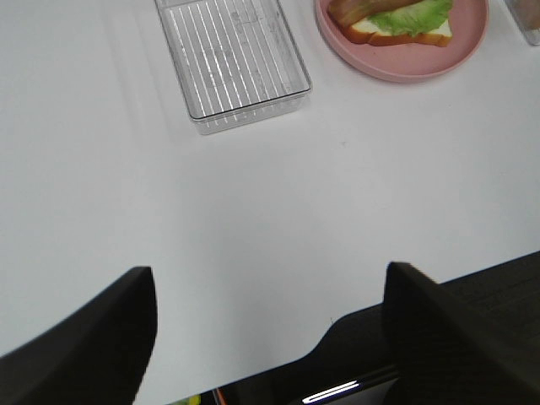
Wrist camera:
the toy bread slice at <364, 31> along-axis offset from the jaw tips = 419 mm.
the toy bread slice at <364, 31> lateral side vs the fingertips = Right.
